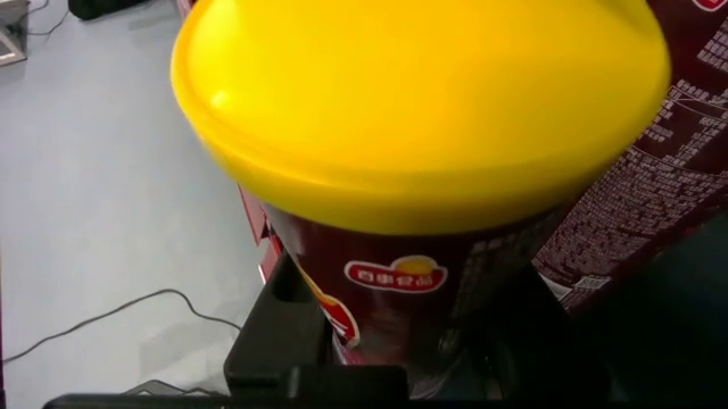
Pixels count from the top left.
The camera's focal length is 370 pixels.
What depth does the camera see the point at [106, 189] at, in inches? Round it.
55 inches.
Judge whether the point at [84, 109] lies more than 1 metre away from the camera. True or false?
True.
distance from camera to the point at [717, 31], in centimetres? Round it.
9 centimetres.
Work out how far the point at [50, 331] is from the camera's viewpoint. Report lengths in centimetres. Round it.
114 centimetres.
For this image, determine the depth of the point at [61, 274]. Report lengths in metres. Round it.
1.23 metres.
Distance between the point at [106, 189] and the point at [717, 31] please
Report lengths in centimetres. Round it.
167 centimetres.
